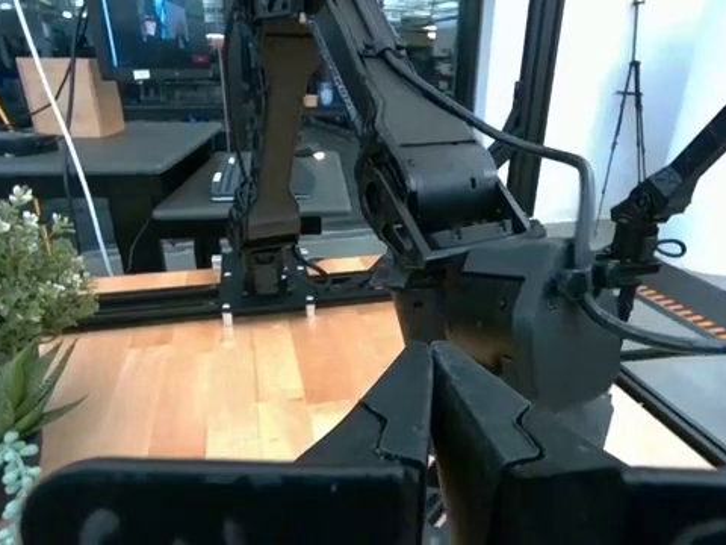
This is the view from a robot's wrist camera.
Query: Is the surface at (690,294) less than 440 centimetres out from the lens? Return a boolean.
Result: True
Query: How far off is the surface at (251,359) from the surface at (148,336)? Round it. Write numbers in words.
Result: Fourteen centimetres.
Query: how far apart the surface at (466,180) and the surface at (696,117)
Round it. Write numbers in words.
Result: Three hundred twenty-eight centimetres.
